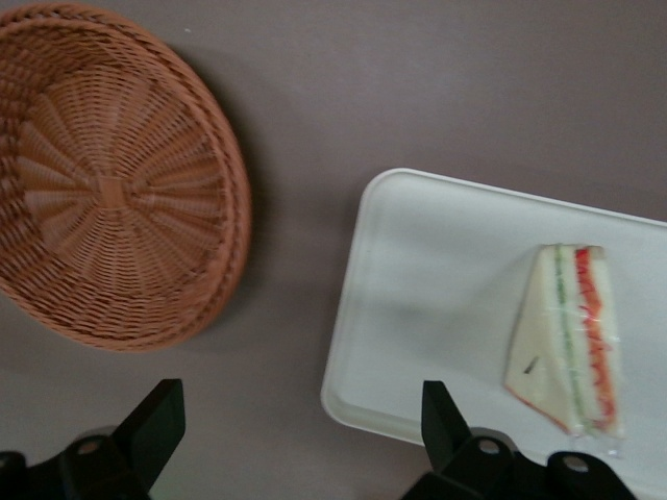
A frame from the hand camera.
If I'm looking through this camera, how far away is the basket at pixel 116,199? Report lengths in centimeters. Roughly 38.2 cm.
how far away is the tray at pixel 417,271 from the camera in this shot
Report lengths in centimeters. Roughly 36.6 cm.
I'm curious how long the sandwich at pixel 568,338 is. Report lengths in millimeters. Roughly 145 mm.
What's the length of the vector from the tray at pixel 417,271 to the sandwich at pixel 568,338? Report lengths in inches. Roughly 5.1 in.
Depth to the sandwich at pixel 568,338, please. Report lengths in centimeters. Roughly 29.6 cm.
